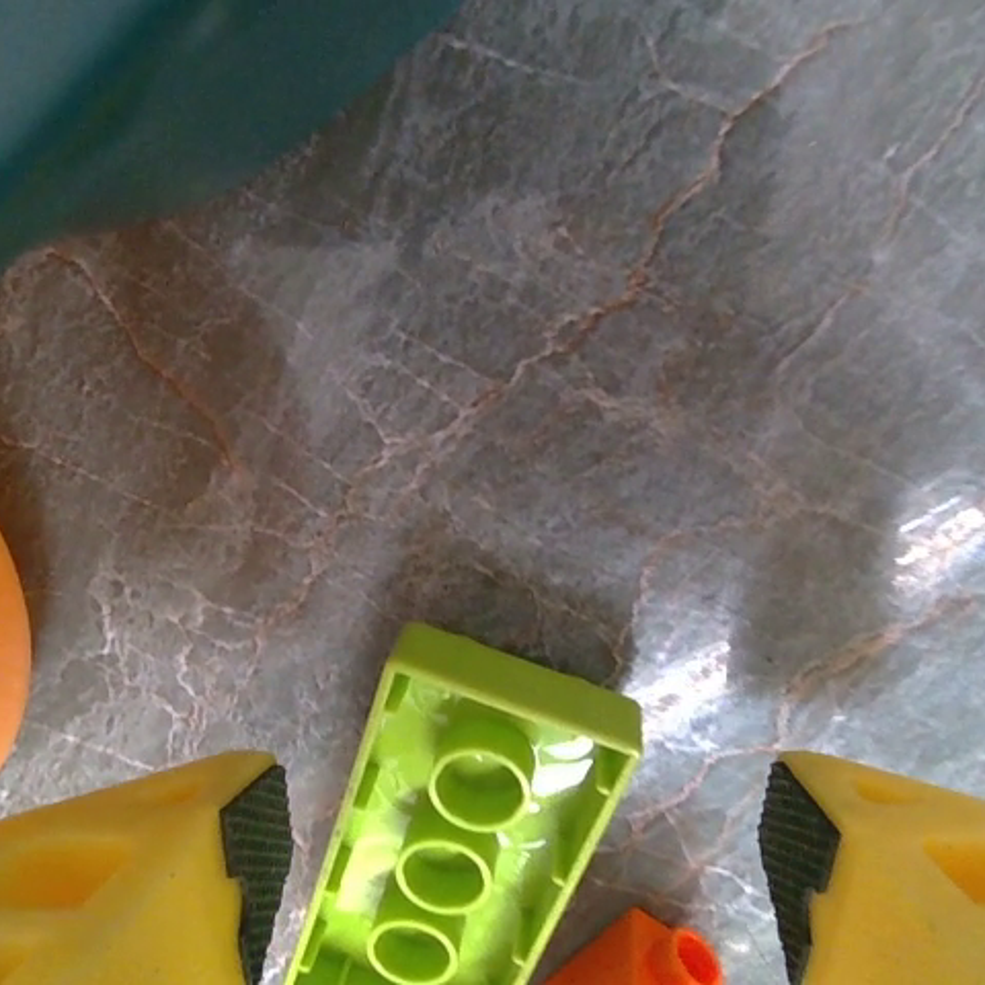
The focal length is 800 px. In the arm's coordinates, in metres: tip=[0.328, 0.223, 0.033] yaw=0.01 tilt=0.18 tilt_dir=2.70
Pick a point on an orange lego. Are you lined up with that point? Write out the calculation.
Orange lego: at (637, 955)
Spot straight below the gripper: (530, 761)
Offset right in the image ≈ 0.015 m
Offset up in the image ≈ -0.037 m
Image right, in the arm's axes = (cos(yaw), sin(yaw)) = (cos(0.01), sin(0.01)) = (1.000, 0.010)
Image up, in the arm's axes = (-sin(yaw), cos(yaw)) = (-0.010, 1.000)
Move = offset right × image right + offset up × image up = 0.015 × (1.000, 0.010) + (-0.037) × (-0.010, 1.000) = (0.015, -0.037) m
New position = tip + move = (0.328, 0.223) + (0.015, -0.037) = (0.343, 0.186) m
Length of the move = √(0.015² + (-0.037)²) = 0.040 m
Lined up (within 0.02 m)? 0.040 ≥ 0.02, so no
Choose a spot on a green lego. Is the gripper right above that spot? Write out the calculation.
Green lego: at (475, 823)
Spot straight below the gripper: (530, 761)
Offset right in the image ≈ -0.007 m
Offset up in the image ≈ -0.009 m
Image right, in the arm's axes = (cos(yaw), sin(yaw)) = (cos(0.01), sin(0.01)) = (1.000, 0.010)
Image up, in the arm's axes = (-sin(yaw), cos(yaw)) = (-0.010, 1.000)
Move = offset right × image right + offset up × image up = -0.007 × (1.000, 0.010) + (-0.009) × (-0.010, 1.000) = (-0.007, -0.009) m
New position = tip + move = (0.328, 0.223) + (-0.007, -0.009) = (0.321, 0.214) m
Length of the move = √((-0.007)² + (-0.009)²) = 0.011 m
Lined up (within 0.02 m)? 0.011 < 0.02, so yes
